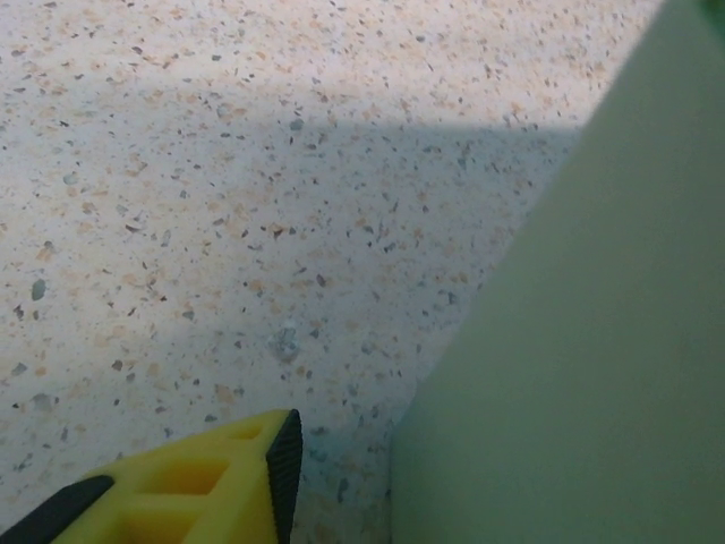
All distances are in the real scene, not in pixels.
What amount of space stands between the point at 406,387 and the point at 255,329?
0.041m

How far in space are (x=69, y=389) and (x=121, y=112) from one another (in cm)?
8.4

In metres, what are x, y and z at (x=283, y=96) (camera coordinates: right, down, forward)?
(-0.026, -0.057, 0.145)

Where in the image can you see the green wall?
(589, 341)

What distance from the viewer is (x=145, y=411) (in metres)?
0.102

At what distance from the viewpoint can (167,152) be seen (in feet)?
0.430

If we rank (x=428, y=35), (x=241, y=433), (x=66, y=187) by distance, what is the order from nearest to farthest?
1. (x=241, y=433)
2. (x=66, y=187)
3. (x=428, y=35)

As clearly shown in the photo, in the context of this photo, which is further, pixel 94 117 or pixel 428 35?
pixel 428 35

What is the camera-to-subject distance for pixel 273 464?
7.3cm

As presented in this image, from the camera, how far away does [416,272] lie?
4.91 inches

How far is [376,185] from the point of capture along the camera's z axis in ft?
0.443

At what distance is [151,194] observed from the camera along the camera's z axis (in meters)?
0.125

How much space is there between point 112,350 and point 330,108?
0.097 m

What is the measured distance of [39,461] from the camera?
95 mm

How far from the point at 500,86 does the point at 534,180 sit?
1.60 inches

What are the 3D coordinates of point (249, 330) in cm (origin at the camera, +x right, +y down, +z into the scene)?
(-2.9, 1.5, 11.3)

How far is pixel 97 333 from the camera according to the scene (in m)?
0.108

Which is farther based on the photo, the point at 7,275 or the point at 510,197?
the point at 510,197
